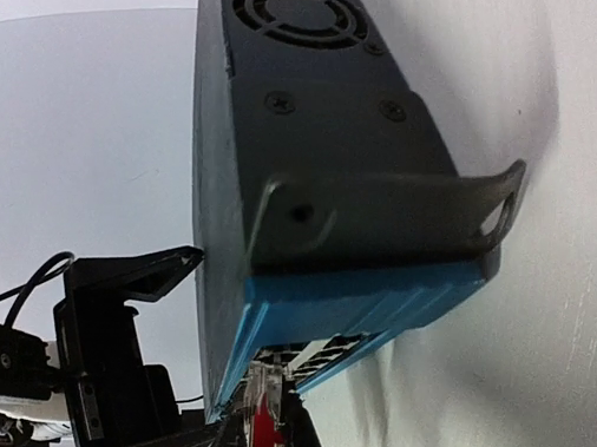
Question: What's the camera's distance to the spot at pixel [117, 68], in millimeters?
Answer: about 740 millimeters

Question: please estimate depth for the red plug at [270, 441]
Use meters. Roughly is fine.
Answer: about 0.08 meters

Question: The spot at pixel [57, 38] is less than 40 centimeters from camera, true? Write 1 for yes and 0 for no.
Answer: 0

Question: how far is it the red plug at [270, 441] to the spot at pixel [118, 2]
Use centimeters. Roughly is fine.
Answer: about 87 centimeters

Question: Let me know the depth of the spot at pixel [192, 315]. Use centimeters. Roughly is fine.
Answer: about 83 centimeters

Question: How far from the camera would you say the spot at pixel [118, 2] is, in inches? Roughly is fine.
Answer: about 27 inches

